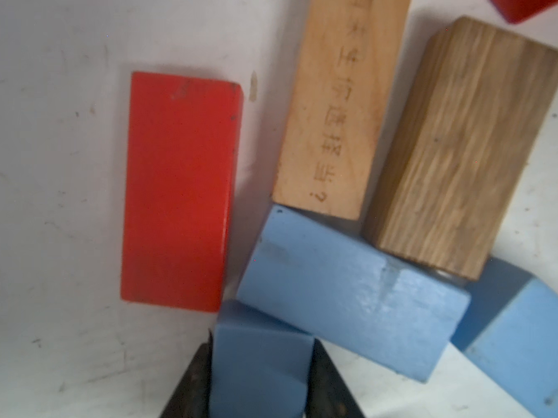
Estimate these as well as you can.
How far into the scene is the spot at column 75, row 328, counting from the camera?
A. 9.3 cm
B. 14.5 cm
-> A
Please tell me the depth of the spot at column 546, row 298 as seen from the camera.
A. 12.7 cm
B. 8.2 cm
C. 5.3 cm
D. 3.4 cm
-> B
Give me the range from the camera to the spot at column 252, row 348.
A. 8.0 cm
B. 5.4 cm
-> A
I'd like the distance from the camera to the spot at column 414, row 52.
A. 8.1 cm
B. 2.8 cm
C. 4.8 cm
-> A
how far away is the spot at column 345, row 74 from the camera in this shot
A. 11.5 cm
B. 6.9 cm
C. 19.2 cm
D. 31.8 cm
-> B
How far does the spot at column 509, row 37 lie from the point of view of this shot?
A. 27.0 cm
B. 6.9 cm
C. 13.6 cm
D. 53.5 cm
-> B
